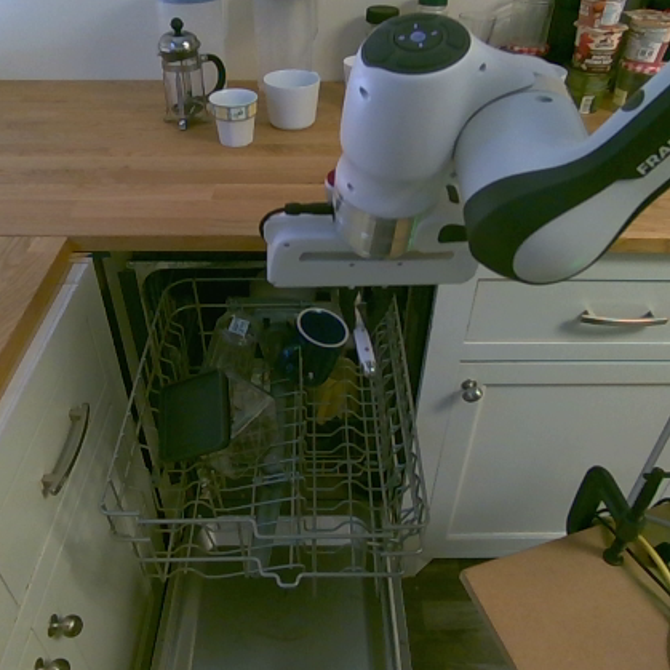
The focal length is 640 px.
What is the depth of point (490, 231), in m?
0.42
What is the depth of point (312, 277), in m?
0.60
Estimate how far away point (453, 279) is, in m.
0.61
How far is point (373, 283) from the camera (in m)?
0.62
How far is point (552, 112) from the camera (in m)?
0.44
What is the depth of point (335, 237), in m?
0.56
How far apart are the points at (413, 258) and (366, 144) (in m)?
0.16
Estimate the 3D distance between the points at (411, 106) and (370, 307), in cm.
27.7
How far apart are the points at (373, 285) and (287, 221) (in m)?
0.12
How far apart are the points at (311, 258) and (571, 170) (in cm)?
25.1
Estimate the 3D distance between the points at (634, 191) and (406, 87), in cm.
15.6
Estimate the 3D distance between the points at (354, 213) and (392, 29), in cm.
14.0
